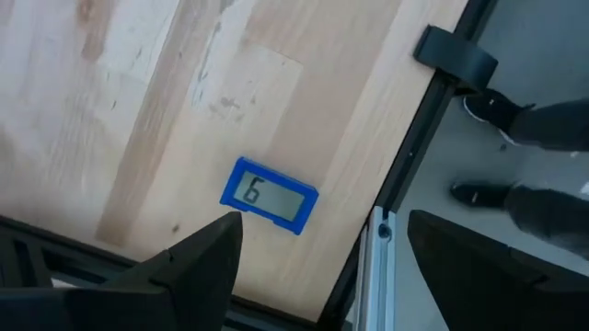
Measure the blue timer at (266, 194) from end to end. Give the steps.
Actual size ≈ 6.1 cm
Endpoints: (229, 179), (309, 213)
Apparent size = √((309 - 229)² + (213 - 179)²) = 87 px
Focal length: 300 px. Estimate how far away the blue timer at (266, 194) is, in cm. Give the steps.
Distance from the camera = focal length × actual size / apparent size = 300 × 6.1 / 87 = 21.0 cm
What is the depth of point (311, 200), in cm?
21.2
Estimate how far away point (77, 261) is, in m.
0.205
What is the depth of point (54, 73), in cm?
19.9
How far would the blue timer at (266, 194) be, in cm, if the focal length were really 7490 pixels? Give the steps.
Distance from the camera = focal length × actual size / apparent size = 7490 × 6.1 / 87 = 525.2 cm
